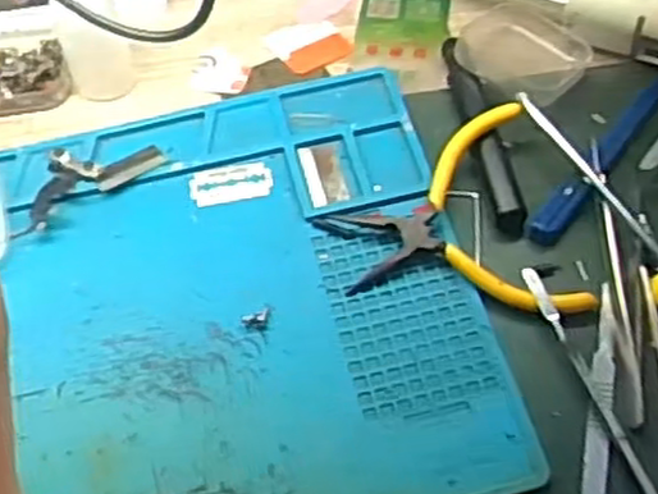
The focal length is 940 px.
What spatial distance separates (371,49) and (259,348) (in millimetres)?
208

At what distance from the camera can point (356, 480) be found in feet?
1.314

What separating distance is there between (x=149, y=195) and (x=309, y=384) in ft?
0.456

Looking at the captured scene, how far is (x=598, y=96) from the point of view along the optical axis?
526 millimetres

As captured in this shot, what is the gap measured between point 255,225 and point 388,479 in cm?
14.7

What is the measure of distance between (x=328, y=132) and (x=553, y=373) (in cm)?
17.6

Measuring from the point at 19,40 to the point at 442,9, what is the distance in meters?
0.251

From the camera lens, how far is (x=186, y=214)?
482mm

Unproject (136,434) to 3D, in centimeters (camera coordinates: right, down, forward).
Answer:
(-8.5, 8.3, 41.6)

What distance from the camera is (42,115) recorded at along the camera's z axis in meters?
0.532

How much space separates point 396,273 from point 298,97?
0.124 metres

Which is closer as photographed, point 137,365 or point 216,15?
point 137,365

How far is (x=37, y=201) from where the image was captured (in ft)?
1.598

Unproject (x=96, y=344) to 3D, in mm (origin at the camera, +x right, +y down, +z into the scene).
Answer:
(-110, 46, 444)

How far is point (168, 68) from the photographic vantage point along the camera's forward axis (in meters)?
0.545

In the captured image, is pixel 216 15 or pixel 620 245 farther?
pixel 216 15

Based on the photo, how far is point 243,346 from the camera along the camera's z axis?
0.438 metres

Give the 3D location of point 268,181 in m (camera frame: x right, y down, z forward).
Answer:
(-0.032, -0.034, 0.491)

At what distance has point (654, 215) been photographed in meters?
0.455

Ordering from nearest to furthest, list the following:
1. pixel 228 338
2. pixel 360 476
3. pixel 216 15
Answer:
1. pixel 360 476
2. pixel 228 338
3. pixel 216 15

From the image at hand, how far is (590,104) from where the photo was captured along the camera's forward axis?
0.527m

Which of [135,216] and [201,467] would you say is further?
[135,216]

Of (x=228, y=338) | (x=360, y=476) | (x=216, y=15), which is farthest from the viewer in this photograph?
(x=216, y=15)
